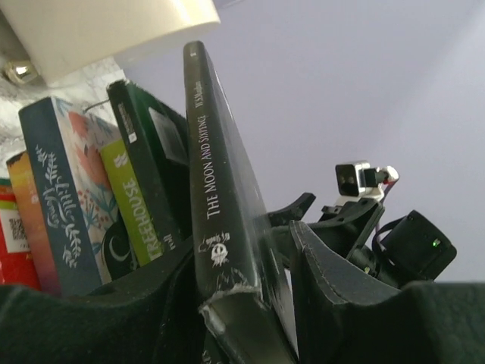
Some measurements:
Find out if the black book @ column 221, row 189 is farther than 20 centimetres from the camera
No.
Find out if the point at column 154, row 326 is farther than 20 centimetres from the camera
No.
Find out if the point at column 280, row 124 is farther than 140 centimetres from the camera
No.
Find out if the point at column 462, row 243 is farther than 90 centimetres from the camera
No.
Find out if the point at column 303, row 270 is farther than 20 centimetres from the camera
No.
Find out if the point at column 383, row 91 is farther than 100 centimetres from the camera
No.
How far off is the point at column 419, row 66 from whoever took this picture?
About 72.5 centimetres.
What's the camera's distance to the point at column 100, row 212?
About 17.1 centimetres.
